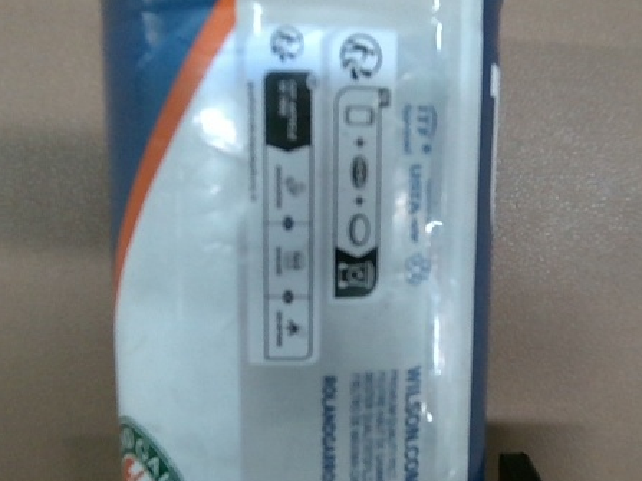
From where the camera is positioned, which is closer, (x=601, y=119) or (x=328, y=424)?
(x=328, y=424)

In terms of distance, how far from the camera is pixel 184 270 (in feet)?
0.269

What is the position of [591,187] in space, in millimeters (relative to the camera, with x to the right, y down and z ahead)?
(71, -14, 140)

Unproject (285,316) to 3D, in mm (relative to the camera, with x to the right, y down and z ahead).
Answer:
(-5, 11, 81)

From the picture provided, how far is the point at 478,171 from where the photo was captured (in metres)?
0.089

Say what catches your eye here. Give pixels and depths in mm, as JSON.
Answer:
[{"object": "can", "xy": [302, 277], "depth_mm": 80}]

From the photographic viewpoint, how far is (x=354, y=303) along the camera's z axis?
0.082 meters

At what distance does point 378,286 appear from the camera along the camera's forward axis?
0.270 ft

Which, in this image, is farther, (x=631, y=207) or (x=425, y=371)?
(x=631, y=207)

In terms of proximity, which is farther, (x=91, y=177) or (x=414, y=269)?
(x=91, y=177)

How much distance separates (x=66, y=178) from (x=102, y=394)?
0.194 ft

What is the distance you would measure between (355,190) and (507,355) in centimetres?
8.9

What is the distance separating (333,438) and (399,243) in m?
0.031

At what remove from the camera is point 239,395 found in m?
0.082

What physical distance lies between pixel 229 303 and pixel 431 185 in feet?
0.114

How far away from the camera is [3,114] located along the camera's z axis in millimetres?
153

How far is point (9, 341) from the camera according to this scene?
159mm

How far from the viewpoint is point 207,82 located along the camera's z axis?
0.078 meters
